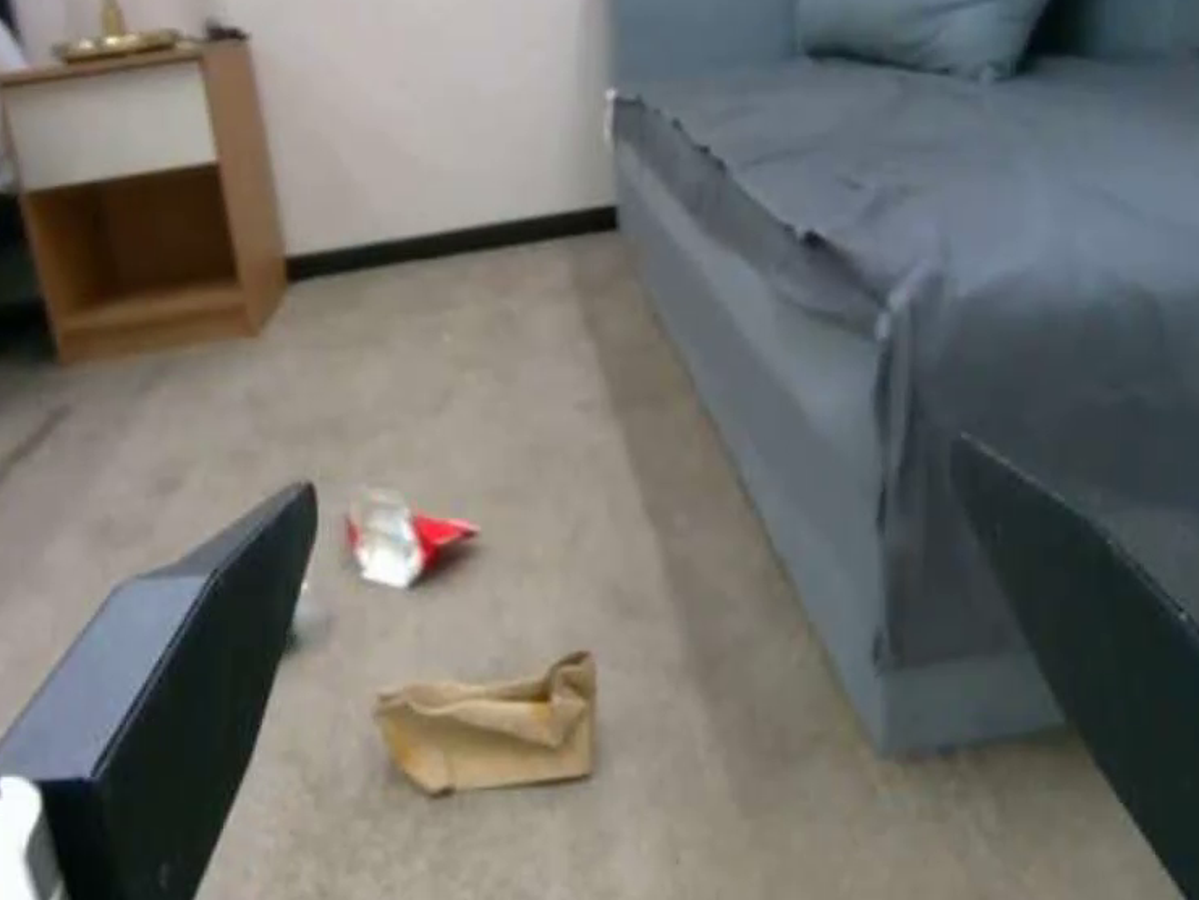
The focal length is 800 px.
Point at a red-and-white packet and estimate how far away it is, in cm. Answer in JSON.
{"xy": [402, 539], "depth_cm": 89.4}
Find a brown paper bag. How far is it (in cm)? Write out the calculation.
Pixel: (492, 724)
Opposite edges: (388, 752), (596, 712)
Size in pixels = √((596 - 388)² + (752 - 712)²) = 212 px
Actual size ≈ 17.4 cm
Depth = focal length · actual size / size in pixels = 800 · 17.4 / 212 = 65.7 cm
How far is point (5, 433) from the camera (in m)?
1.373
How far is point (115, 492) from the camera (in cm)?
115.2
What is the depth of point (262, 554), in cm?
10.4
